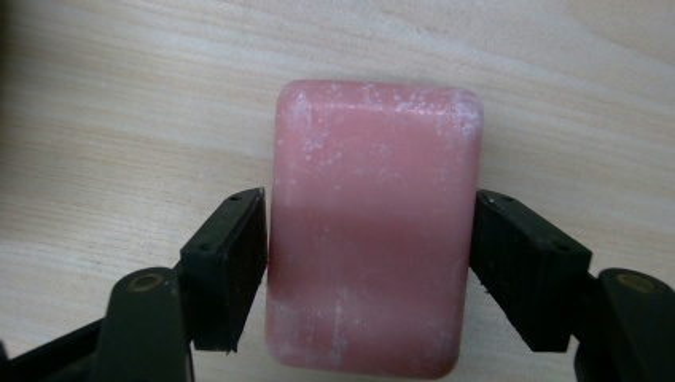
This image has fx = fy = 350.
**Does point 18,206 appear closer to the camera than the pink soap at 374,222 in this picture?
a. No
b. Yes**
a

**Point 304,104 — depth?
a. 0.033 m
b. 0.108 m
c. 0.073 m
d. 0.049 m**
c

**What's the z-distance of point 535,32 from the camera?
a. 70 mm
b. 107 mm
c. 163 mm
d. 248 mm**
b

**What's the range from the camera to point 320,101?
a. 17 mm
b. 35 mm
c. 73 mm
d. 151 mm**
c

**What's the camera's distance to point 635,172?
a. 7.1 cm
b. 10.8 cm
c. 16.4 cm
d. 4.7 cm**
b

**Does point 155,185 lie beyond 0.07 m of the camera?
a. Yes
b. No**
a

